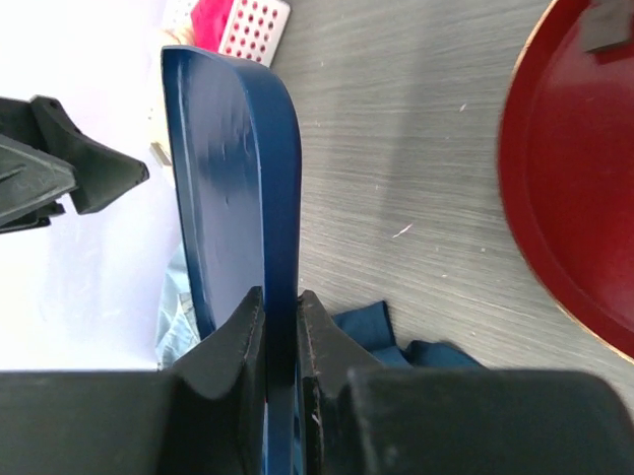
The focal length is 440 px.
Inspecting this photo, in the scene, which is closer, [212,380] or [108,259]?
[212,380]

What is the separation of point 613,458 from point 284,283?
0.293 ft

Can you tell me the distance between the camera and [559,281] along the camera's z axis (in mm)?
315

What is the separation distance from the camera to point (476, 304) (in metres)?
0.375

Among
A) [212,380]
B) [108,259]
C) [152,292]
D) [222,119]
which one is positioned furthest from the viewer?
[152,292]

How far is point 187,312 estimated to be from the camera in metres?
0.612

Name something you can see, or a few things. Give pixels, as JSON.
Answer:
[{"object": "navy lid", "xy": [229, 177]}]

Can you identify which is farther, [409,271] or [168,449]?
[409,271]

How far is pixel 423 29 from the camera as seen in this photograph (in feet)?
1.379

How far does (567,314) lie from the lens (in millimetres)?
299

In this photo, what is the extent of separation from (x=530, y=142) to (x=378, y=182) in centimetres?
15.2

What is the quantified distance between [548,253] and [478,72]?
0.162m

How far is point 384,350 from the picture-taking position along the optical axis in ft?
1.313

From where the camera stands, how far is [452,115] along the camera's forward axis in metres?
0.395

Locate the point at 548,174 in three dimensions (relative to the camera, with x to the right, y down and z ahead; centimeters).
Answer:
(16.9, -4.7, 33.3)

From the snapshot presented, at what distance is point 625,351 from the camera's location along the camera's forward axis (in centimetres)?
27.6

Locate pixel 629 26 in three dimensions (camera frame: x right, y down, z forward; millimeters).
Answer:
(195, -132, 286)

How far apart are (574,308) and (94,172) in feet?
1.163
